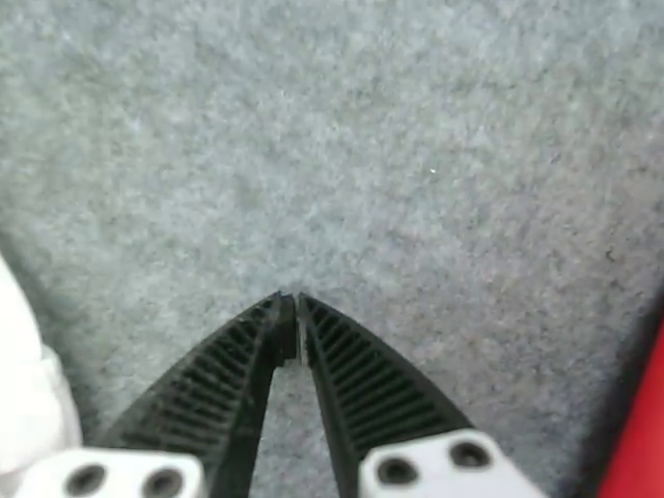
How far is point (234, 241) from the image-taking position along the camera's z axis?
0.120m

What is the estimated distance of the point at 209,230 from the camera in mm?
119

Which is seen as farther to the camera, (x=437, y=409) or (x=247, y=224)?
(x=247, y=224)

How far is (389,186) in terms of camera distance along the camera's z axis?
12.0cm

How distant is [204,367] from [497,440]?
87mm

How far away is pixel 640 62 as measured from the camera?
12.1 centimetres

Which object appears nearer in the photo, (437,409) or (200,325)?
(437,409)

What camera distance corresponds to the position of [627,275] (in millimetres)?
130

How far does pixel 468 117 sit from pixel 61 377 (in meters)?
0.120

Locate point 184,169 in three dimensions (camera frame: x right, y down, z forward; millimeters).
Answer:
(-35, -18, 116)

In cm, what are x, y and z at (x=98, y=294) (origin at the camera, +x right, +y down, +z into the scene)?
(-5.7, 1.3, 11.9)

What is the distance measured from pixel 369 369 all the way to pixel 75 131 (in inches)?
3.46

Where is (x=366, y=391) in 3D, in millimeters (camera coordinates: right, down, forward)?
(8, 30, 95)

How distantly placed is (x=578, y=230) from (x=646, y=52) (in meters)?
0.048

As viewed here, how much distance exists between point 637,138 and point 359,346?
3.59 inches

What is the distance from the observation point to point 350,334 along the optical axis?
0.108 m

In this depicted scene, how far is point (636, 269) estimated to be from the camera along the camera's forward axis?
0.129 m

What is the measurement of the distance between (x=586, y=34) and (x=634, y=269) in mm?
63

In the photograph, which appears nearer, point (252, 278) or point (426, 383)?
point (426, 383)

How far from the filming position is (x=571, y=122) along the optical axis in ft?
0.399

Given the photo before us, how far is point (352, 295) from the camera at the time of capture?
12.4cm
